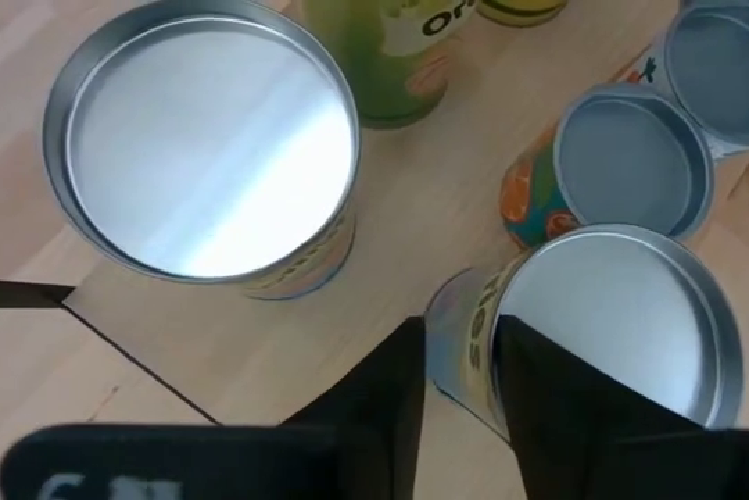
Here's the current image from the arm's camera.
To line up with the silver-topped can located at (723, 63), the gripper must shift right.
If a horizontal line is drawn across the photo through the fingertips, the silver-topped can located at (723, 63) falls above it.
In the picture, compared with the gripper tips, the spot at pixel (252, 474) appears lower.
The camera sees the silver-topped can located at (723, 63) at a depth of 7 inches.
